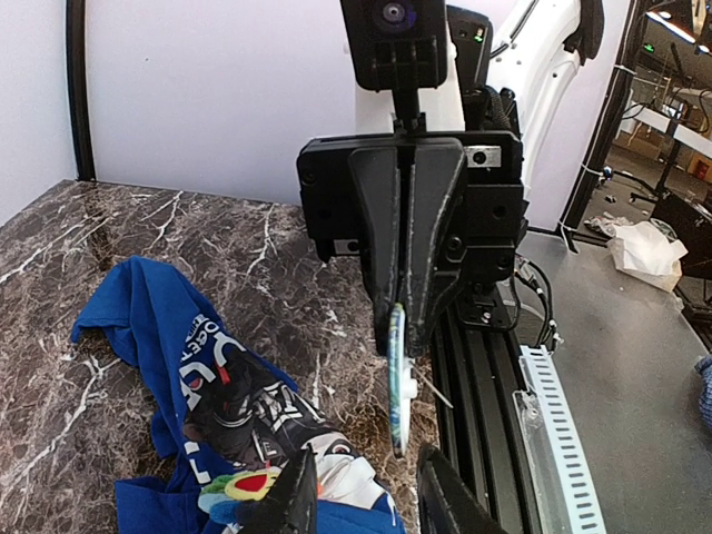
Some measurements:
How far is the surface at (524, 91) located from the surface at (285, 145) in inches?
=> about 17.3 inches
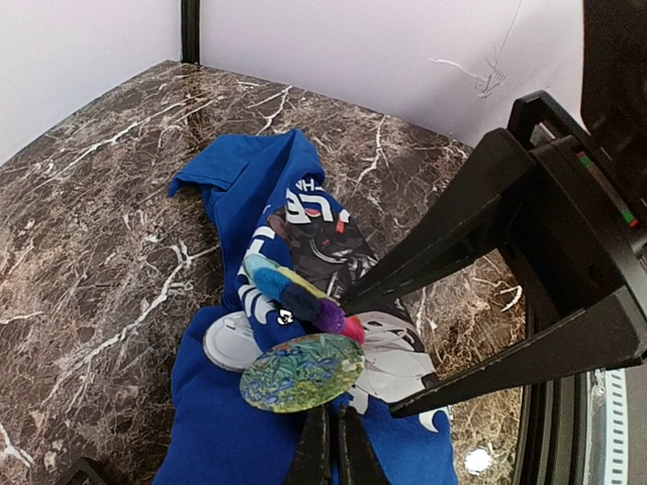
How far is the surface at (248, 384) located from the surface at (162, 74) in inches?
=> about 25.3 inches
